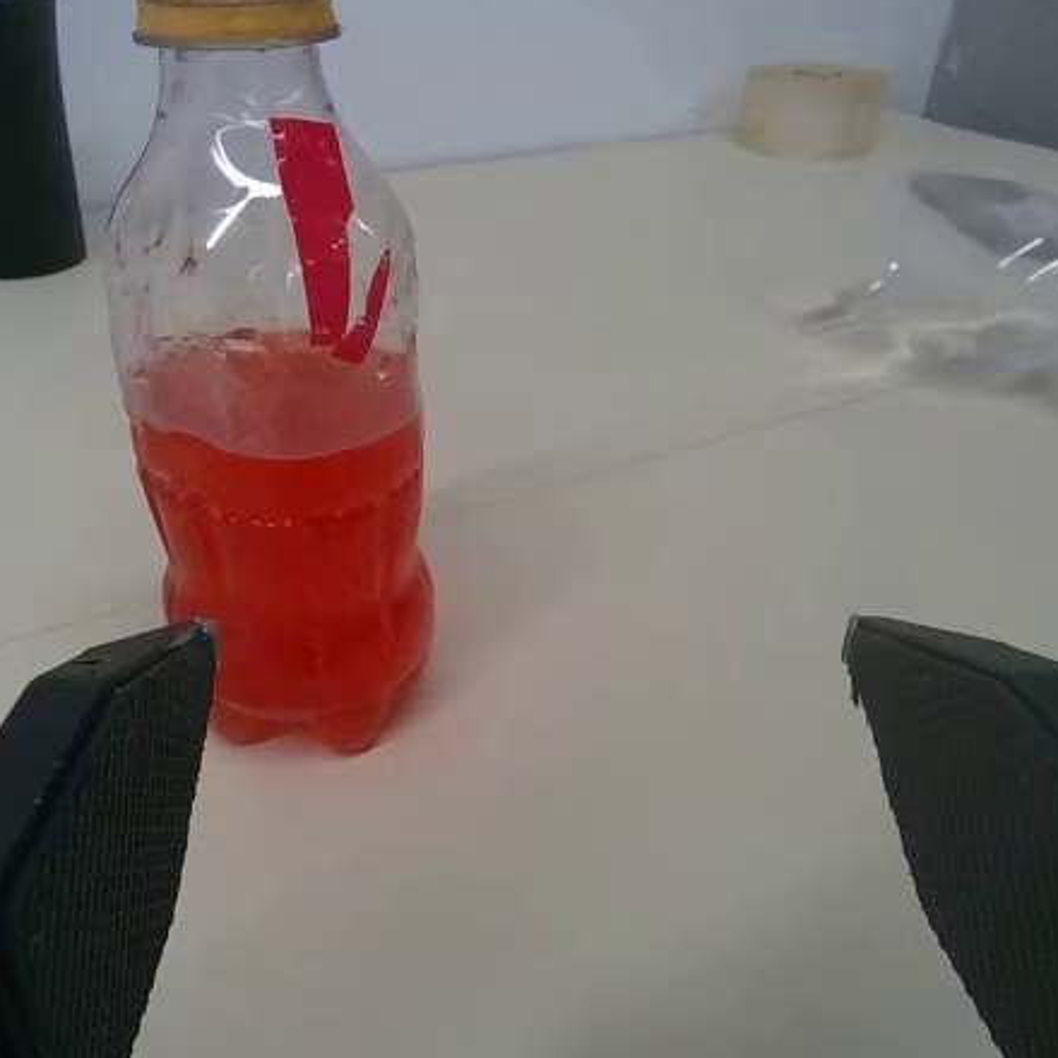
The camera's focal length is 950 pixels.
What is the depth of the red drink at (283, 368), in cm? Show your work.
Actual size ≈ 5.5 cm
Endpoints: (119, 377), (417, 361)
Size in the image = √((417 − 119)² + (377 − 361)²) = 298 px
Depth = focal length × actual size ÷ size in the image = 950 × 5.5 ÷ 298 = 17.5 cm
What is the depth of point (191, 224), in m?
0.15
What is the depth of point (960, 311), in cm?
35.0
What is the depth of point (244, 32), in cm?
14.1
